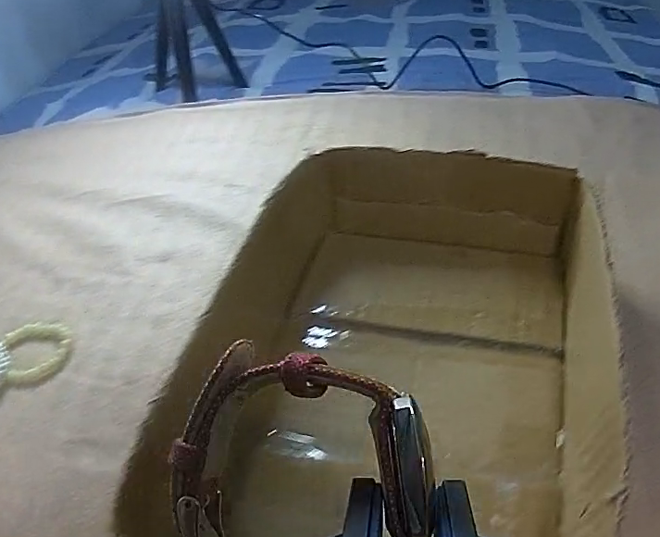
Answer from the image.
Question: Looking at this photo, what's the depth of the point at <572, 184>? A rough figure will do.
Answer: 310 mm

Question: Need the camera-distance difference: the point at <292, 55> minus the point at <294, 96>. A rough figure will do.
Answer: 154 mm

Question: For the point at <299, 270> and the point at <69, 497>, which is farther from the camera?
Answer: the point at <299, 270>

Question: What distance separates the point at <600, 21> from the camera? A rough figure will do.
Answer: 768 mm

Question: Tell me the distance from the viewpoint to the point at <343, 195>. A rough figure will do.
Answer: 367 mm

